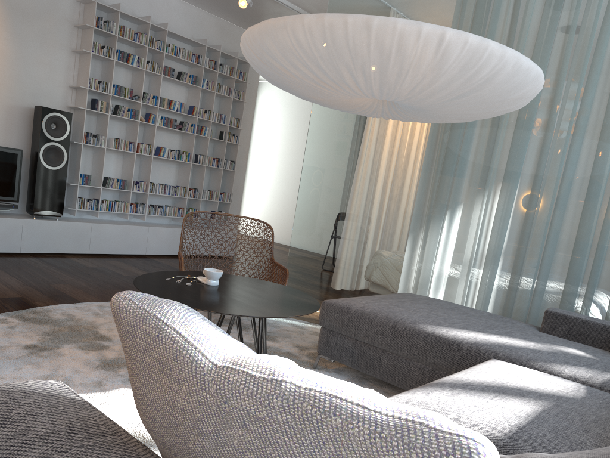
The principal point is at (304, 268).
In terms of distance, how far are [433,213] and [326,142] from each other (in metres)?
1.16

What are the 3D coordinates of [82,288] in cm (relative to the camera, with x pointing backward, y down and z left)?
(-391, 15, 165)

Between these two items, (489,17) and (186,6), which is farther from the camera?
(186,6)

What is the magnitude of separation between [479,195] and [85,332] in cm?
260

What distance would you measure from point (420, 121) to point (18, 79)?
150 inches

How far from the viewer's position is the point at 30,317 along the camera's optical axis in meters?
3.04

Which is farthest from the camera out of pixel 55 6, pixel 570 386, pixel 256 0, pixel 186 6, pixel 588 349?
pixel 186 6

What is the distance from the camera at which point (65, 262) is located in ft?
15.6

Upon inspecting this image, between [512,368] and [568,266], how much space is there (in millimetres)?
1404

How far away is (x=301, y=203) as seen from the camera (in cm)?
453

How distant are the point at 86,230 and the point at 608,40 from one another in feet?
14.8

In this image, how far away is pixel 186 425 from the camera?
0.53 m

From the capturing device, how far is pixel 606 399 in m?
1.83

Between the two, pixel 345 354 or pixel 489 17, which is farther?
pixel 489 17

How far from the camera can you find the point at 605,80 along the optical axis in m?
3.03

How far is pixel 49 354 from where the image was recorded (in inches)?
100

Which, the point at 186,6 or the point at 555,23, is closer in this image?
the point at 555,23

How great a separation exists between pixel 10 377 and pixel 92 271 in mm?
2464

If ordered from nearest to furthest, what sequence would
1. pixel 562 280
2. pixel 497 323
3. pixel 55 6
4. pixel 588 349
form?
pixel 588 349
pixel 497 323
pixel 562 280
pixel 55 6

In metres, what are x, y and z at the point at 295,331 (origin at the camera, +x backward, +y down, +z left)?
(-3.66, 0.43, 0.07)

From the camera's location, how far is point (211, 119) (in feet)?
20.1

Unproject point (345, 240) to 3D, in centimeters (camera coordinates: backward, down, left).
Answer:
(-423, -22, -32)

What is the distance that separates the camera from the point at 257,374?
0.48 metres
